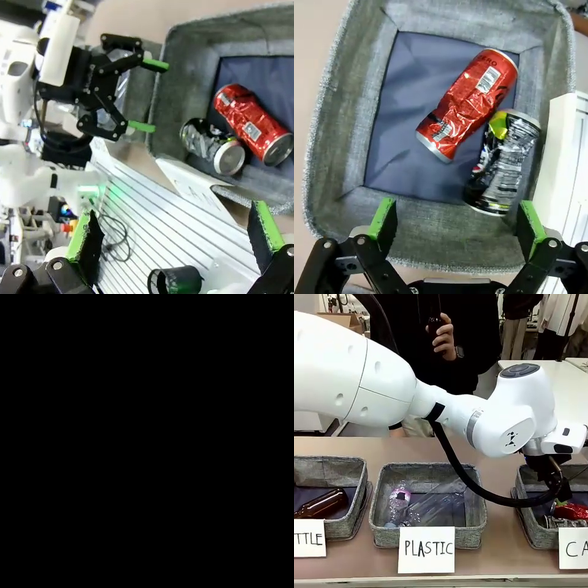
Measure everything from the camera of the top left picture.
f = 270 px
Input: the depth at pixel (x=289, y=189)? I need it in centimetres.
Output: 30.4 centimetres
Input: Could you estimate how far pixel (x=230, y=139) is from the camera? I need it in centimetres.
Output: 36.8 centimetres
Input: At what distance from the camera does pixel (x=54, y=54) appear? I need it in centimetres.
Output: 26.2 centimetres
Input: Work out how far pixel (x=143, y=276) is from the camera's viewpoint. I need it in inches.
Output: 30.7 inches
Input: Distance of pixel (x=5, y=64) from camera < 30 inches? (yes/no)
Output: yes
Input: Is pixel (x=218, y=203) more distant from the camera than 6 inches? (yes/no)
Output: yes
